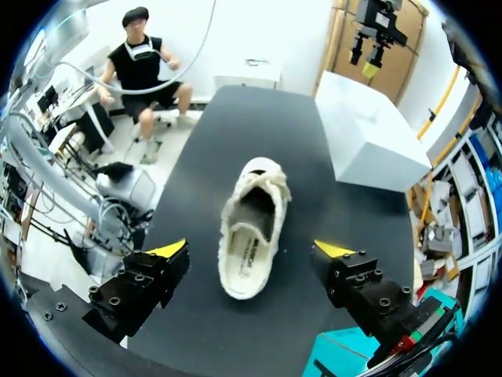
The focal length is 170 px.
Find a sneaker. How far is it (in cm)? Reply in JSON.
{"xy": [252, 228], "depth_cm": 22.3}
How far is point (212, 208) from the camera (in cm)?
32.0
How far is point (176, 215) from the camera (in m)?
0.308
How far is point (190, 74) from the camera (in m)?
1.302
